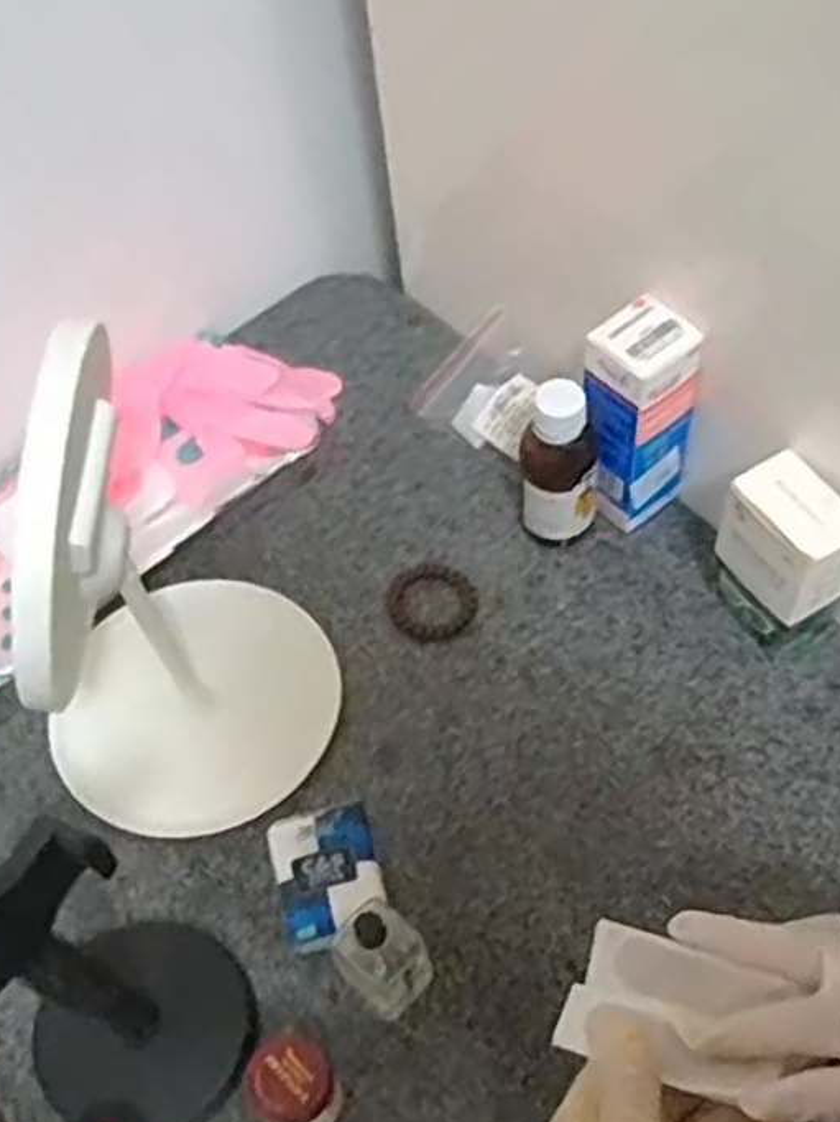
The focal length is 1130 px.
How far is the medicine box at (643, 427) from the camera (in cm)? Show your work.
Edge pixels: (649, 295), (620, 530)
Real span ≈ 14.1 cm
Apparent span = sqrt((649 - 620)^2 + (530 - 295)^2) = 237 px
Distance from the camera = focal length * real span / apparent span = 1130 * 14.1 / 237 = 67.2 cm
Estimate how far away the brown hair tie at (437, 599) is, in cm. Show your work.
Edge pixels: (384, 603), (479, 603)
Real span ≈ 6.0 cm
Apparent span = 479 - 384 = 95 px
Distance from the camera = focal length * real span / apparent span = 1130 * 6.0 / 95 = 71.4 cm
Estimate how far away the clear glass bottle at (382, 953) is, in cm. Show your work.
Edge pixels: (343, 924), (422, 997)
Real span ≈ 5.3 cm
Apparent span = sqrt((422 - 343)^2 + (997 - 924)^2) = 108 px
Distance from the camera = focal length * real span / apparent span = 1130 * 5.3 / 108 = 55.5 cm
